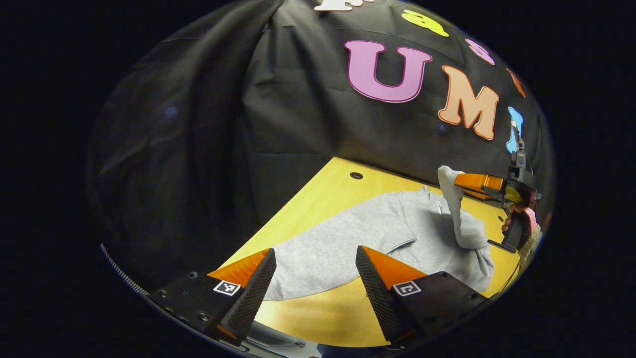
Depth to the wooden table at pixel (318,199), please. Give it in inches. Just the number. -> 17.8
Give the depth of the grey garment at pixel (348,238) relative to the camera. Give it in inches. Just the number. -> 12.6
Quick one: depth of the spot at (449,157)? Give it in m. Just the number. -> 0.484
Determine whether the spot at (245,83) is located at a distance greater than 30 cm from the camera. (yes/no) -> Yes.
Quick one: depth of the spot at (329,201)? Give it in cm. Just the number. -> 44.7
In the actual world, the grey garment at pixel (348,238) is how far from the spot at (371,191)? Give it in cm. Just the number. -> 24.5
